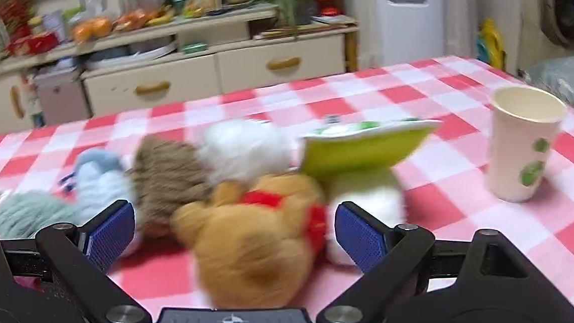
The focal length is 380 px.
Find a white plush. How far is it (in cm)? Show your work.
Pixel: (247, 144)
Edge pixels: (201, 162), (289, 137)
Size in pixels = √((289 − 201)² + (162 − 137)²) = 91 px
Physical size ≈ 6.5 cm
Distance = focal length × physical size / size in pixels = 380 × 6.5 / 91 = 27.1 cm
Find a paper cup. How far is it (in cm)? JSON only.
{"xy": [520, 144], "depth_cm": 21.8}
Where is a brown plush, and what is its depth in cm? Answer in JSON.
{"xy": [167, 179], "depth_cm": 25.5}
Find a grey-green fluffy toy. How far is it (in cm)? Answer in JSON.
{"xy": [26, 212], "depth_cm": 24.0}
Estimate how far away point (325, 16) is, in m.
1.469
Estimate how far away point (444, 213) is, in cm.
25.0
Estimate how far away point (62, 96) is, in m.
1.300
